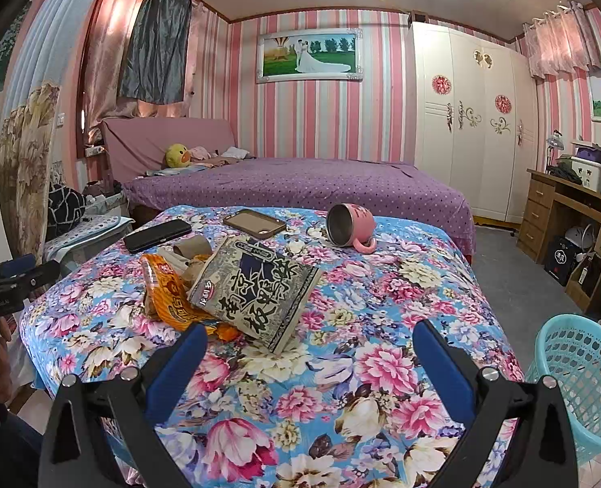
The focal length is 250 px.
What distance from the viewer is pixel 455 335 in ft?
0.713

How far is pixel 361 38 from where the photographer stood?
219.1cm

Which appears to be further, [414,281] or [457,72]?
[457,72]

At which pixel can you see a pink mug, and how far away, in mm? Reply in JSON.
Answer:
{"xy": [350, 227], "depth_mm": 448}

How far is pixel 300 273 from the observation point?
9.58 inches

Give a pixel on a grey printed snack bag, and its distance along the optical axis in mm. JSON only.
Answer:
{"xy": [258, 290], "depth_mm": 232}

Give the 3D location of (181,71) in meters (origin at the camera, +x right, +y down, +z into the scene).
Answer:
(-1.120, -1.611, 1.716)

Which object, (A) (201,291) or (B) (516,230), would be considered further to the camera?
(B) (516,230)

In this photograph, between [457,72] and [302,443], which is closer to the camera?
[302,443]

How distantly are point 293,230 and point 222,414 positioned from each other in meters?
0.390

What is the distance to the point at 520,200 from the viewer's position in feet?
6.282

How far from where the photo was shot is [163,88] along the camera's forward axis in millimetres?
1583

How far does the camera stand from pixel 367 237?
43.7cm

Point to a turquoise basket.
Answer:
(582,370)

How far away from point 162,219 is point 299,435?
598 mm

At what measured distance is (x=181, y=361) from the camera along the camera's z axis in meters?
0.082

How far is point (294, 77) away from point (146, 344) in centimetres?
320.3

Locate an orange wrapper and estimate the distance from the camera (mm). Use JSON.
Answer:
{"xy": [165, 293], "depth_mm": 233}

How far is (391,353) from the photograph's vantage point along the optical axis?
21.1 cm

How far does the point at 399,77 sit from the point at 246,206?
2548 millimetres

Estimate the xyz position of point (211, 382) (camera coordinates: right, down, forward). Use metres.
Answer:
(-0.079, 0.120, 0.184)
